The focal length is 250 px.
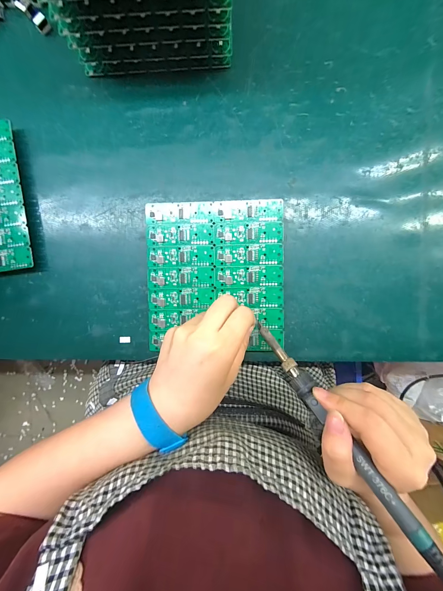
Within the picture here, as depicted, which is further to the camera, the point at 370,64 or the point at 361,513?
the point at 370,64

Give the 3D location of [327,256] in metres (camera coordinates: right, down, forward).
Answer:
(0.111, -0.041, 0.259)

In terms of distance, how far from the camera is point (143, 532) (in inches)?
5.85

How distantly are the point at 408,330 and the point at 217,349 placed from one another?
208 millimetres

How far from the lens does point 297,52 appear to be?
247 mm

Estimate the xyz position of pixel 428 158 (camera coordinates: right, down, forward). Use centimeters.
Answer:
(20.7, -13.6, 24.6)

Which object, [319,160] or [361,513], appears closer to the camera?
[361,513]

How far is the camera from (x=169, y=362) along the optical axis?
201 mm

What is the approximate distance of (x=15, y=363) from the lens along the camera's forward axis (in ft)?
3.239

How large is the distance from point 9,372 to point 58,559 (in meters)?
1.133

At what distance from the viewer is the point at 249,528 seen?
16.4 centimetres

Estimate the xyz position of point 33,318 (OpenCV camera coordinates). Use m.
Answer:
(-0.206, 0.026, 0.270)

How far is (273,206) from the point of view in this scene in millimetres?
245

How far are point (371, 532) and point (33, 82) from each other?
51.2 centimetres

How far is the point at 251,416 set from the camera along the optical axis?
278mm

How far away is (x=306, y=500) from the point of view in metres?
0.173

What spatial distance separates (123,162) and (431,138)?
31.5 centimetres

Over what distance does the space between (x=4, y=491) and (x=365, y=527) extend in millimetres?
300

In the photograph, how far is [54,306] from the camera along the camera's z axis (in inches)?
10.50

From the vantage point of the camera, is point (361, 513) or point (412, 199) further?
point (412, 199)

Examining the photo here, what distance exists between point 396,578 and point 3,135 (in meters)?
0.489
